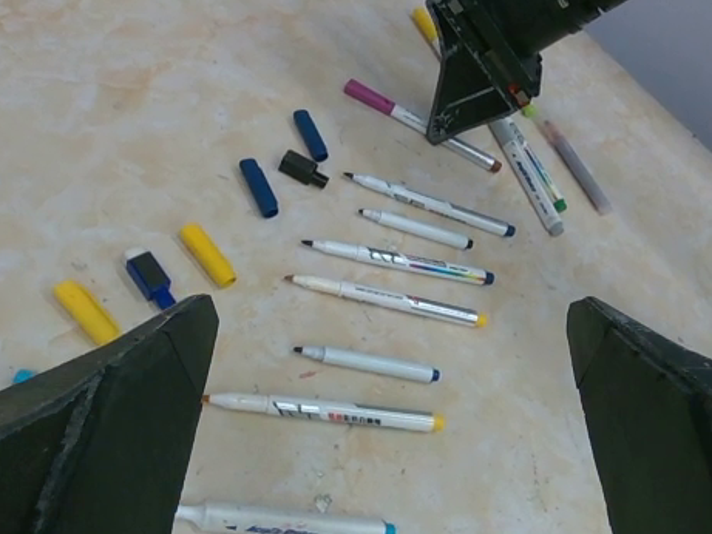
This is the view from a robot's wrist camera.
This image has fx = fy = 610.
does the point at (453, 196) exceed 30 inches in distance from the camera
nope
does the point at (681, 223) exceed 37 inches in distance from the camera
nope
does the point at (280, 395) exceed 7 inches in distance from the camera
yep
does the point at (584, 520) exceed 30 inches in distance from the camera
nope
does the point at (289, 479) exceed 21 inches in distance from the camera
nope
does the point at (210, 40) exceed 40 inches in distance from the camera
nope
